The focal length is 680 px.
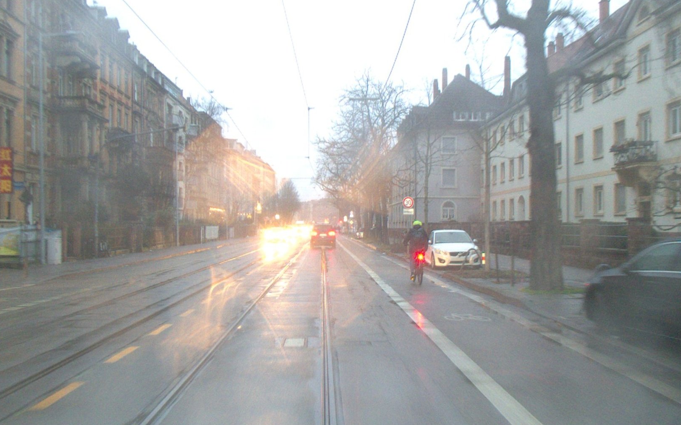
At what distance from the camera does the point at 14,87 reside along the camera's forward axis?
37190mm

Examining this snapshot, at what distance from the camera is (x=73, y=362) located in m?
8.05

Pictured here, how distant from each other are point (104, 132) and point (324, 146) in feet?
60.5

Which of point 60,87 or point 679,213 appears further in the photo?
point 60,87

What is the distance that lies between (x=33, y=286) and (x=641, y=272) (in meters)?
17.4

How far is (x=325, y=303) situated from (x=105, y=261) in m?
22.5

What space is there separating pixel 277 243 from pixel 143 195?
1512 centimetres

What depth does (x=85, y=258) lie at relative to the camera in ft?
102

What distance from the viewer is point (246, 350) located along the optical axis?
899cm

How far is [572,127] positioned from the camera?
41280 mm

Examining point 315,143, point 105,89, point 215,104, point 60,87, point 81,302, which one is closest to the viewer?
point 81,302

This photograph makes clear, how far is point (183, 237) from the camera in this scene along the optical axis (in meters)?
52.8

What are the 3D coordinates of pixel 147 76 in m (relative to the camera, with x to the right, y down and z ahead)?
(-18.79, -12.60, 66.32)

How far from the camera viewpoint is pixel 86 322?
38.1ft

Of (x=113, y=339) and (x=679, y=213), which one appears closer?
(x=113, y=339)

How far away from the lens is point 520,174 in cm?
5229

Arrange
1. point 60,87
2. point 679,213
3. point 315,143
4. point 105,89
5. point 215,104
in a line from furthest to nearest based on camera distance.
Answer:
1. point 215,104
2. point 315,143
3. point 105,89
4. point 60,87
5. point 679,213

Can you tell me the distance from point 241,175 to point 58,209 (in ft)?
87.6

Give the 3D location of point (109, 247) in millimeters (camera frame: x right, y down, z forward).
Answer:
(-12207, 1777, 35950)

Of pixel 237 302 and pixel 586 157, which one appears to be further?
pixel 586 157

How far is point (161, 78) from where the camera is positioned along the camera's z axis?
7129 centimetres

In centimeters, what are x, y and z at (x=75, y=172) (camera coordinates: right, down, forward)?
(-1684, -241, 4328)

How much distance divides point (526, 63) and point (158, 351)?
971 centimetres
